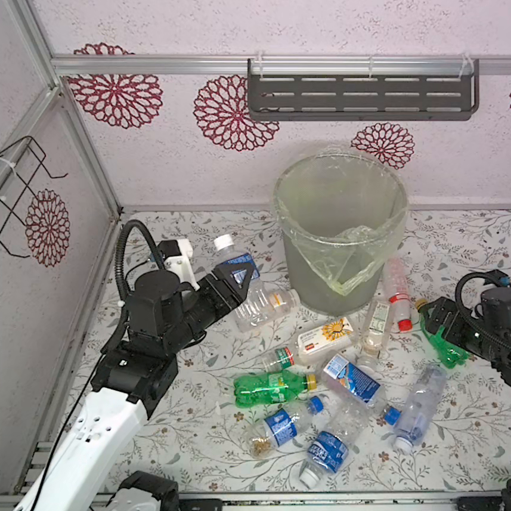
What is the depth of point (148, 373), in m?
0.54
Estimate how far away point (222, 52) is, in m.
0.94
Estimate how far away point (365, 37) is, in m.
0.92
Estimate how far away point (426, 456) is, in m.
0.83
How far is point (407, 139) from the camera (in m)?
1.13
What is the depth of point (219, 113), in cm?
105.9
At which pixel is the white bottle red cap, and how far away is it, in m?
(395, 278), 1.020 m
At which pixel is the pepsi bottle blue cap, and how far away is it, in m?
(279, 427), 0.805 m
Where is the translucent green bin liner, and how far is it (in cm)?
(331, 203), 97.2 cm
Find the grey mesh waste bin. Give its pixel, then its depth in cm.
(341, 225), 80.9 cm
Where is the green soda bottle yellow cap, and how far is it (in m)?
(280, 386), 0.856 m
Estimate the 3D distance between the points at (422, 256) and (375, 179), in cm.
29.8
